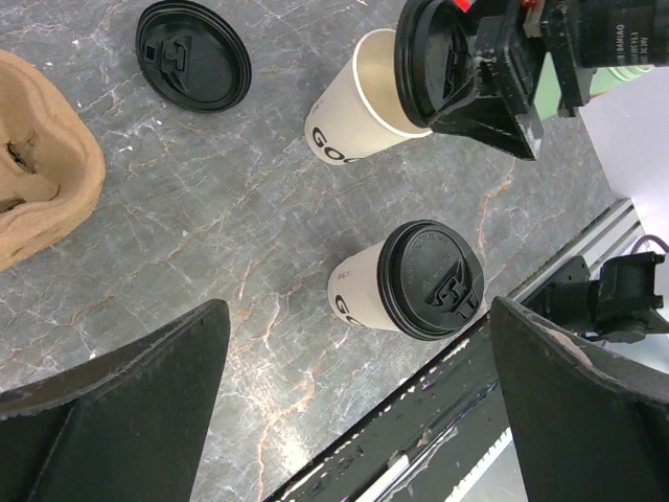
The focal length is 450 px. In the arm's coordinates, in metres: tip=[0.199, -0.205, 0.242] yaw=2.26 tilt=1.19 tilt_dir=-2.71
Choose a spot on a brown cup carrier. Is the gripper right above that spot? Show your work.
Brown cup carrier: at (6, 151)
Where the gripper would land: (195, 339)
Gap right in the image: about -0.125 m
Gap up in the image: about 0.104 m
Image right, in the arm's axes = (cos(yaw), sin(yaw)) = (cos(2.26), sin(2.26)) = (-0.636, 0.772)
Image up, in the arm's axes = (-sin(yaw), cos(yaw)) = (-0.772, -0.636)
Move = gap right * image right + gap up * image up = -0.125 * (-0.636, 0.772) + 0.104 * (-0.772, -0.636) = (-0.001, -0.163) m
Target = tip + move = (0.199, -0.205) + (-0.001, -0.163) = (0.198, -0.368) m
Distance to move = sqrt((-0.001)^2 + (-0.163)^2) = 0.163 m
Lined up (within 0.02 m)? 0.163 >= 0.02, so no
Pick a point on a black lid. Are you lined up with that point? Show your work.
Black lid: at (432, 284)
Where the gripper would land: (195, 339)
Gap right in the image: about 0.136 m
Gap up in the image: about 0.037 m
Image right, in the arm's axes = (cos(yaw), sin(yaw)) = (cos(2.26), sin(2.26)) = (-0.636, 0.772)
Image up, in the arm's axes = (-sin(yaw), cos(yaw)) = (-0.772, -0.636)
Move = gap right * image right + gap up * image up = 0.136 * (-0.636, 0.772) + 0.037 * (-0.772, -0.636) = (-0.115, 0.081) m
Target = tip + move = (0.199, -0.205) + (-0.115, 0.081) = (0.084, -0.124) m
Distance to move = sqrt((-0.115)^2 + 0.081^2) = 0.141 m
Lined up (within 0.02 m)? 0.141 >= 0.02, so no
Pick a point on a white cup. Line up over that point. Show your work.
White cup: at (358, 122)
Where the gripper would land: (195, 339)
Gap right in the image: about 0.089 m
Gap up in the image: about 0.163 m
Image right, in the arm's axes = (cos(yaw), sin(yaw)) = (cos(2.26), sin(2.26)) = (-0.636, 0.772)
Image up, in the arm's axes = (-sin(yaw), cos(yaw)) = (-0.772, -0.636)
Move = gap right * image right + gap up * image up = 0.089 * (-0.636, 0.772) + 0.163 * (-0.772, -0.636) = (-0.182, -0.035) m
Target = tip + move = (0.199, -0.205) + (-0.182, -0.035) = (0.017, -0.240) m
Distance to move = sqrt((-0.182)^2 + (-0.035)^2) = 0.185 m
Lined up before the move (within 0.02 m)? 0.185 >= 0.02, so no
